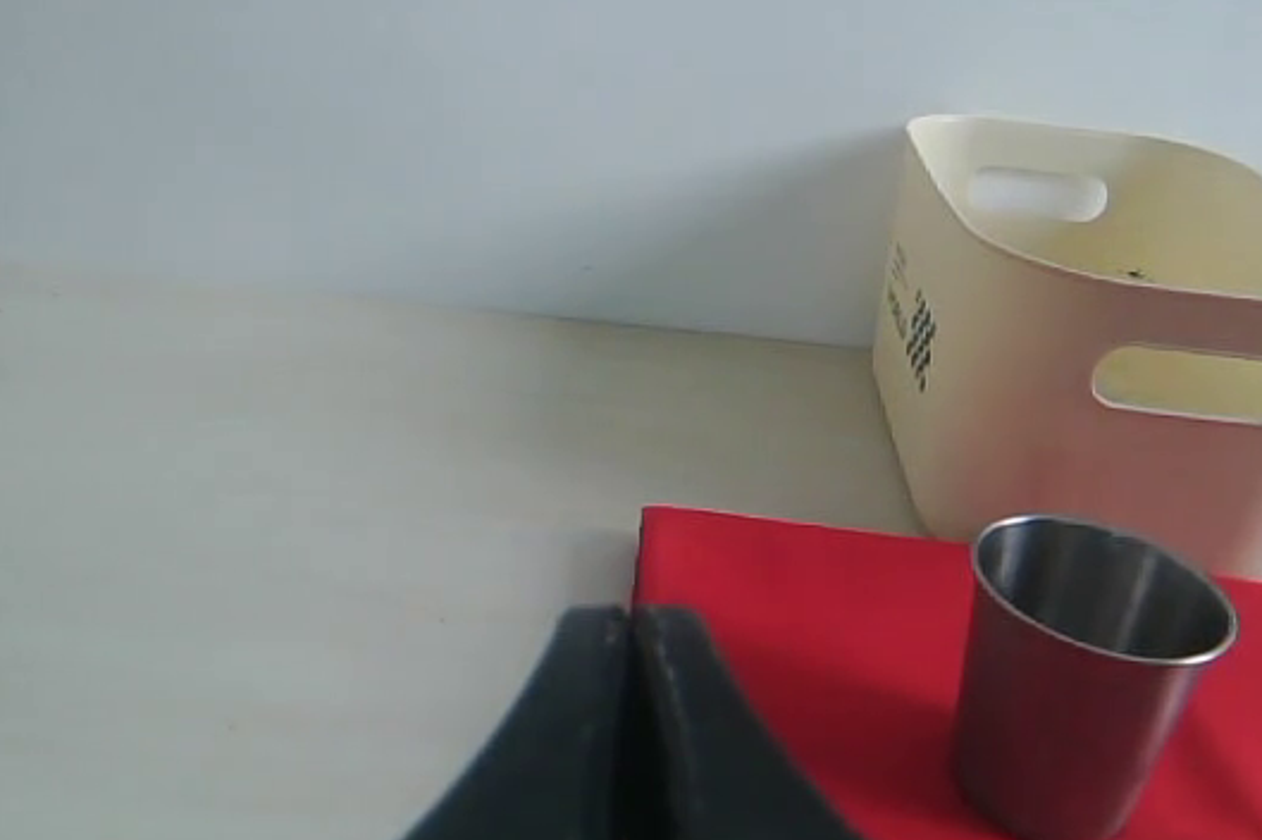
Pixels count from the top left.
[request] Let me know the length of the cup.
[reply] Roughly 9.9 centimeters.
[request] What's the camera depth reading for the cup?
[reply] It's about 32.9 centimeters away.
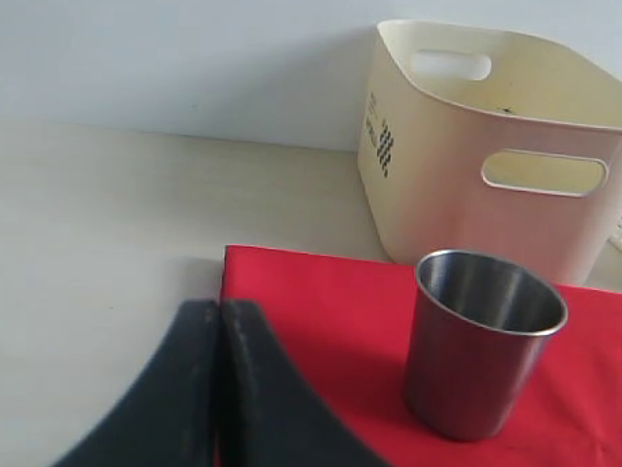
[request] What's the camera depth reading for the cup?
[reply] It's about 33.0 centimeters away.
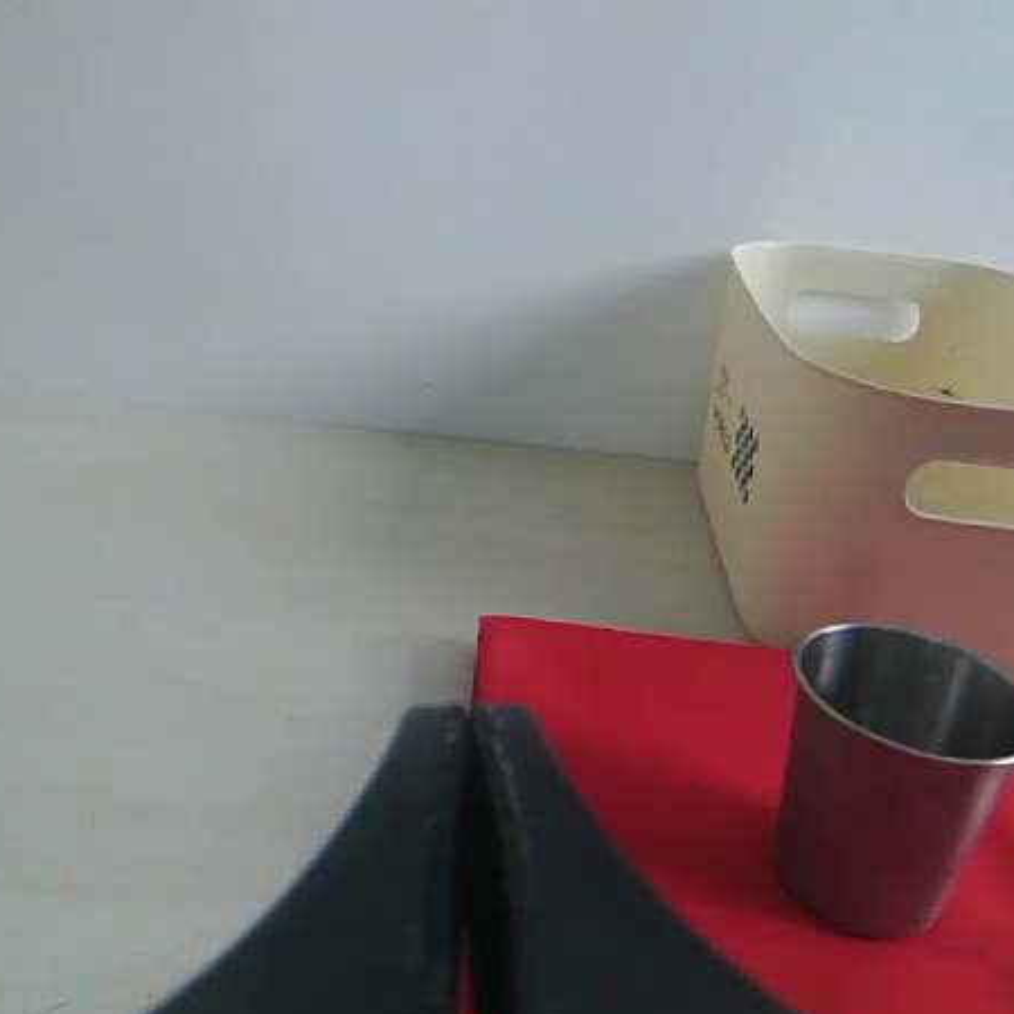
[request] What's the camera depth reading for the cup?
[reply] It's about 32.6 centimeters away.
